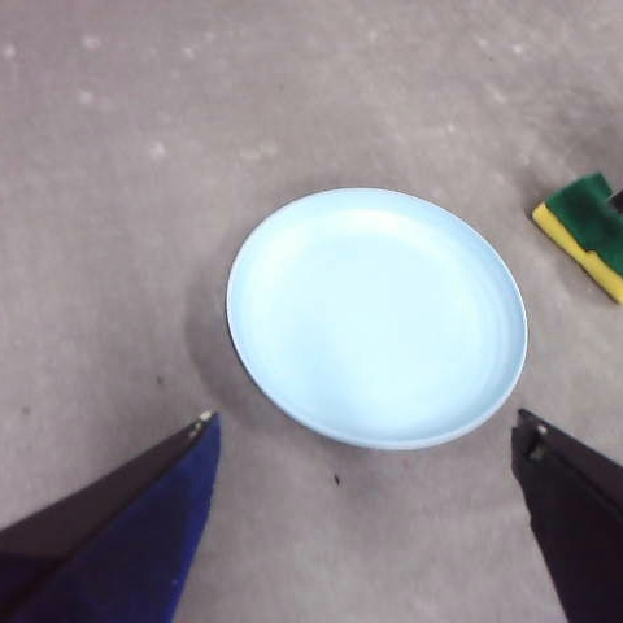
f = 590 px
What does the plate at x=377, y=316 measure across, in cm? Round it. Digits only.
20

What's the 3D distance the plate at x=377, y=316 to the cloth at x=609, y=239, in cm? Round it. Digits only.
19

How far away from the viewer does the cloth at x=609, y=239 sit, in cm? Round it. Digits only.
45

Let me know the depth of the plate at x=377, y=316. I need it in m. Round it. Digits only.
0.41

